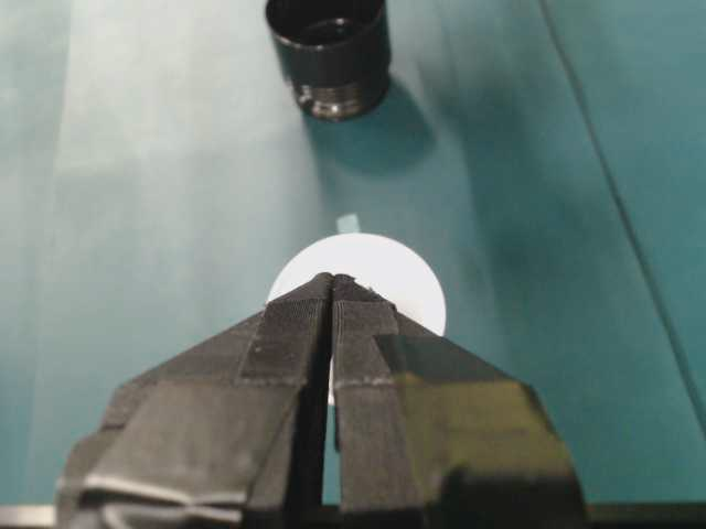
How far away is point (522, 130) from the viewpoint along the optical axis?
423 mm

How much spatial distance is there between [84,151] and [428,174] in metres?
0.23

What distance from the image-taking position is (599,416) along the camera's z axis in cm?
33.4

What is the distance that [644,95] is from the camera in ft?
1.40

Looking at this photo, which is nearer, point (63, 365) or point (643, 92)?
point (63, 365)

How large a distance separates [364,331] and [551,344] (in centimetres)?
28.1

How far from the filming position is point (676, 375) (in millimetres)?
340

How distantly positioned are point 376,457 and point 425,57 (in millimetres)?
439

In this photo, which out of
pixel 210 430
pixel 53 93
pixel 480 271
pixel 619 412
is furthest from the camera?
pixel 53 93

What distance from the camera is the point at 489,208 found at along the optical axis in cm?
39.8

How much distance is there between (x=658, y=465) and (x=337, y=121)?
0.906 ft

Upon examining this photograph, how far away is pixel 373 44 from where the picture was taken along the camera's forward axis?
15.74 inches

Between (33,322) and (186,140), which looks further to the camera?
(186,140)

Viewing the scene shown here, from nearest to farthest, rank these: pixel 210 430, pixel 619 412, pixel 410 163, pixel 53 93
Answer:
pixel 210 430 → pixel 619 412 → pixel 410 163 → pixel 53 93

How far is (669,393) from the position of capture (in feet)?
1.10

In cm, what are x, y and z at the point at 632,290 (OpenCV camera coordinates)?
(14.1, -0.4, 36.4)

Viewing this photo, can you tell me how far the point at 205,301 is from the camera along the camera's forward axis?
1.285ft

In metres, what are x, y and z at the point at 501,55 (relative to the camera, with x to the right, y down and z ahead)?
(0.089, -0.160, 0.455)

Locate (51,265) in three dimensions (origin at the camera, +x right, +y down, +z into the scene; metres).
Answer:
(-0.193, -0.020, 0.418)

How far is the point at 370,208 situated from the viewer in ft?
1.34

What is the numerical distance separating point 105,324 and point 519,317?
0.23 meters

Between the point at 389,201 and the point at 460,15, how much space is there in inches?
6.43

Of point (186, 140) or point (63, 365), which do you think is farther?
point (186, 140)
